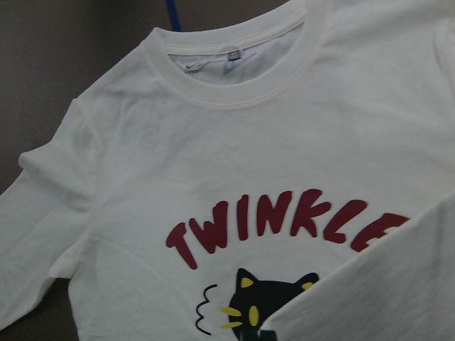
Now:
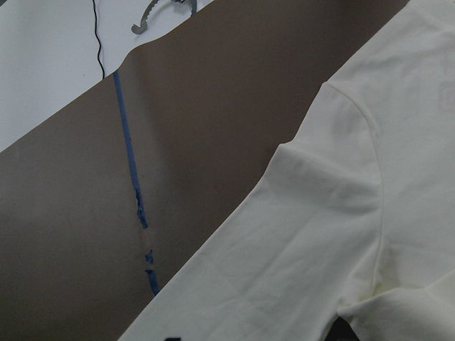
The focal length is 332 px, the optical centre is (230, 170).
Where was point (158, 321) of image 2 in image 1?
out of view
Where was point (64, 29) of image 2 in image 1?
out of view
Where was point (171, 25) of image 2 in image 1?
out of view
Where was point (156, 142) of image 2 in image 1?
out of view
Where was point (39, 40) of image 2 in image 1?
out of view
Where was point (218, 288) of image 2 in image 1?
out of view
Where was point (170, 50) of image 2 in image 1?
out of view
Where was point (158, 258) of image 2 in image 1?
out of view
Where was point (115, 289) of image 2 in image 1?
out of view
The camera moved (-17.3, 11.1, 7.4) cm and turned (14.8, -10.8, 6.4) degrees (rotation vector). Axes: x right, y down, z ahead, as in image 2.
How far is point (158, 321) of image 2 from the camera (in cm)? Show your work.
Match in image 1: out of view, so can't triangulate
Depth by eye ≈ 36.5 cm
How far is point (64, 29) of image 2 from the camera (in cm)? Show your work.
Match in image 1: out of view, so can't triangulate
Depth by eye ≈ 83.3 cm
